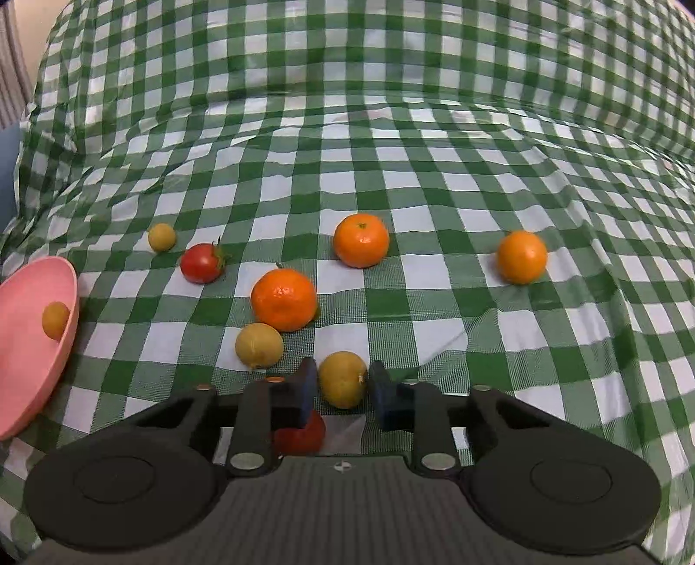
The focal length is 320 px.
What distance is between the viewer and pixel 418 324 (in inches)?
7.95

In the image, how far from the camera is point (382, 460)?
0.059 m

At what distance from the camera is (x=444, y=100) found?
0.450 m

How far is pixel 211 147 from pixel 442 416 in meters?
0.429

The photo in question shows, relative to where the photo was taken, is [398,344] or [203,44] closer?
[398,344]

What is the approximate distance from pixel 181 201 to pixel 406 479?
0.345m

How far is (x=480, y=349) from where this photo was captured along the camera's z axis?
185mm

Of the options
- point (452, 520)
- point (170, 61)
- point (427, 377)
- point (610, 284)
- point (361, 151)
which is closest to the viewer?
point (452, 520)

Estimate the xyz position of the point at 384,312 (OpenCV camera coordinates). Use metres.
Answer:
(0.026, 0.014, 0.209)

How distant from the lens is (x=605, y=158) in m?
0.353

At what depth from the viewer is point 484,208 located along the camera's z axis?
0.276 meters

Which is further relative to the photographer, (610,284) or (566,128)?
(566,128)

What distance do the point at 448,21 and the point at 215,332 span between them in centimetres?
54.4

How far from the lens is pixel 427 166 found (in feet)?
1.054

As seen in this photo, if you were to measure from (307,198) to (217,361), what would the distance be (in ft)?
0.563

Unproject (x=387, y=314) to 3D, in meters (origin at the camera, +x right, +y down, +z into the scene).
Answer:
(0.029, 0.015, 0.208)

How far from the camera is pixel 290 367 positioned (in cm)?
18.7

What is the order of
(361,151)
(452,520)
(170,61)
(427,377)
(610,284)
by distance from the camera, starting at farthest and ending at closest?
(170,61) → (361,151) → (610,284) → (427,377) → (452,520)

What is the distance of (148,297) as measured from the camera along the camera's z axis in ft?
0.748

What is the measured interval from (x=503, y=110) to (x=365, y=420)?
0.525 m

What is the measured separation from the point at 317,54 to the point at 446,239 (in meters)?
0.374

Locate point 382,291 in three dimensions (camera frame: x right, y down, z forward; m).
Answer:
(0.026, 0.000, 0.220)

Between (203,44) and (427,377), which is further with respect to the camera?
(203,44)
